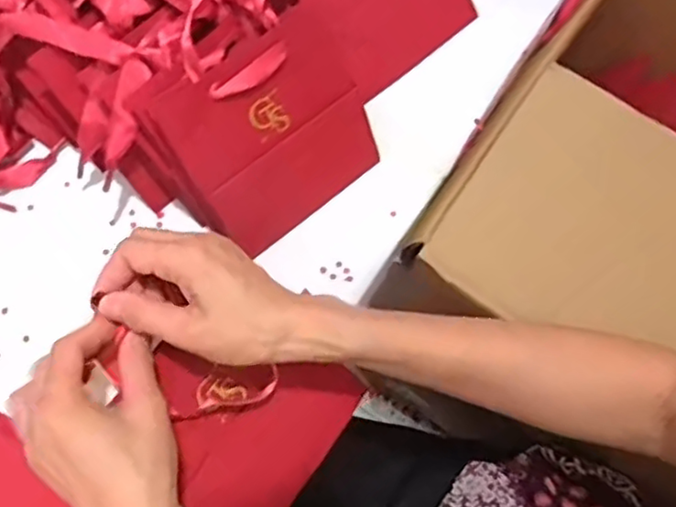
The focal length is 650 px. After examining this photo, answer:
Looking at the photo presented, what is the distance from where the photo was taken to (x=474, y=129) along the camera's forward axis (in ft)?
1.773

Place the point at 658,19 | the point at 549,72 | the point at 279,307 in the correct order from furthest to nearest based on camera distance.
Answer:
the point at 658,19 → the point at 549,72 → the point at 279,307

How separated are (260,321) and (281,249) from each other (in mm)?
152

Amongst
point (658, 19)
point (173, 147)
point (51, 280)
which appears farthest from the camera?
point (658, 19)

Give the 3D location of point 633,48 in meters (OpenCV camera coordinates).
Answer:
(0.299, -0.209, 0.681)

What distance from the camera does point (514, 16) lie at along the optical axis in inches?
23.05

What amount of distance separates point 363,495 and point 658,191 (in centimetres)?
35.4

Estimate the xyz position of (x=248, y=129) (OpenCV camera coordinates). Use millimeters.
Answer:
(-62, -86, 441)

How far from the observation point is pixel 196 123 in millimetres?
418

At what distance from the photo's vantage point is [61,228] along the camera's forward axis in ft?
1.551

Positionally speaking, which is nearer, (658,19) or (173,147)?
(173,147)

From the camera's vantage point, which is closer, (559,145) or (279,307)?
(279,307)

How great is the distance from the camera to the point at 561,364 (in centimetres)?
37.8

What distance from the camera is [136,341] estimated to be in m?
0.371

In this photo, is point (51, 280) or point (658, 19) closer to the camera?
point (51, 280)

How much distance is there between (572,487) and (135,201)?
1.326 feet

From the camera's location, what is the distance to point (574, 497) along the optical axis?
1.686 ft

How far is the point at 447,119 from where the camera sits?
0.549 m

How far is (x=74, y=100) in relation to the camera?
1.434ft

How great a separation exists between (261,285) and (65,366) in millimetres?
116

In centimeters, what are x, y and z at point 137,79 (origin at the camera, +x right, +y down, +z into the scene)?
(-13.3, -11.6, 42.0)

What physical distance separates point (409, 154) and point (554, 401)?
0.772 feet

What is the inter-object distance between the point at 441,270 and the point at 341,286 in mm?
77
